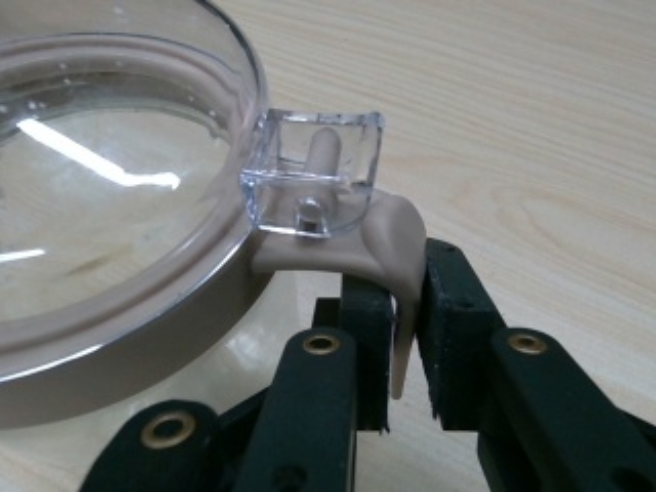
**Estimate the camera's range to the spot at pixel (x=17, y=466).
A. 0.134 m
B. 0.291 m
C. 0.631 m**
A

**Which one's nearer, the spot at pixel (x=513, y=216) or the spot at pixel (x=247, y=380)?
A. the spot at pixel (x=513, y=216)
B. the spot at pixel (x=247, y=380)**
B

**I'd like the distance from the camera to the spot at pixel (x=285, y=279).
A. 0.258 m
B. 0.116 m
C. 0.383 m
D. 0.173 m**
D

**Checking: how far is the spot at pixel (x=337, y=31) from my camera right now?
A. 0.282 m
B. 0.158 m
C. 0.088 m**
A

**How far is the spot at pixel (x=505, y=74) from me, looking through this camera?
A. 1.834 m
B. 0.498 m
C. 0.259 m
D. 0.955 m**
C

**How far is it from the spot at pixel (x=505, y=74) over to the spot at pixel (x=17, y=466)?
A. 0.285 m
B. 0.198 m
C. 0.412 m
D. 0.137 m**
A

